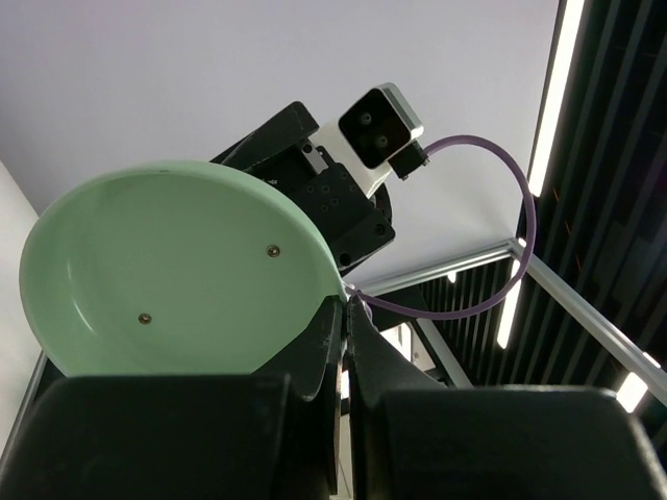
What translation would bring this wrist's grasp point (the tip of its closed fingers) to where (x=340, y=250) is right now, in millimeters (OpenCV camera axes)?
(0, -19, 94)

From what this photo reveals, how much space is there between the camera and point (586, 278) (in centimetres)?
237.1

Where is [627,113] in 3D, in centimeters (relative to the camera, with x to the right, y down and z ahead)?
(130.2, -62.1, 181.3)

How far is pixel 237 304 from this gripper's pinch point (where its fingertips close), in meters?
0.047

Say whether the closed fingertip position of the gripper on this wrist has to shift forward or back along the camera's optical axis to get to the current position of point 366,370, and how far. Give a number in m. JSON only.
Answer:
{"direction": "back", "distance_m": 0.069}

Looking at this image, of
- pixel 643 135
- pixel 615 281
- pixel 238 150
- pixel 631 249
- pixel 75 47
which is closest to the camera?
pixel 238 150

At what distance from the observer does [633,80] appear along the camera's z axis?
1703 millimetres

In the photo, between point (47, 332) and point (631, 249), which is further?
point (631, 249)

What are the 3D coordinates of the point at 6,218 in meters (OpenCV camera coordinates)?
(-0.442, -0.043, 0.536)

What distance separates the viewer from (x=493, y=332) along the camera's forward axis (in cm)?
349.0

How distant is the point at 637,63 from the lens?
165.2cm

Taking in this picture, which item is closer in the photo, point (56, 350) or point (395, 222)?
point (56, 350)

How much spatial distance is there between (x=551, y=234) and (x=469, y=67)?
2.047 metres

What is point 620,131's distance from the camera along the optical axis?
1.875 meters

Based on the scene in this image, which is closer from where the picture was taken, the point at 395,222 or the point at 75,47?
the point at 75,47

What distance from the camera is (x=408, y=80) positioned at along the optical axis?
0.704 meters

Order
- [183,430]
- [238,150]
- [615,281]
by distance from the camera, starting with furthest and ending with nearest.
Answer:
[615,281] → [238,150] → [183,430]

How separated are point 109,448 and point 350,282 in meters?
0.912

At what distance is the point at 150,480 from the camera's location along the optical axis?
1.16 inches

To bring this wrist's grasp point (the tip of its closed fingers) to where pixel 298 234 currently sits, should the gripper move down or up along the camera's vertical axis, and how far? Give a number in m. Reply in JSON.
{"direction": "up", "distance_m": 0.025}

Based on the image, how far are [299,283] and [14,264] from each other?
54.7 cm

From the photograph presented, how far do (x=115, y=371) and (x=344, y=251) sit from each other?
0.436ft

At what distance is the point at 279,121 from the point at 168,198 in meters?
0.115

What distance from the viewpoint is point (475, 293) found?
3.703 meters

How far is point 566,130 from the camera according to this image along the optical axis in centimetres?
212.0

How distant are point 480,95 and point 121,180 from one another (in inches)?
29.69

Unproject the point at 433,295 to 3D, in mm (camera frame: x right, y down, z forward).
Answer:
(960, 455, 4154)
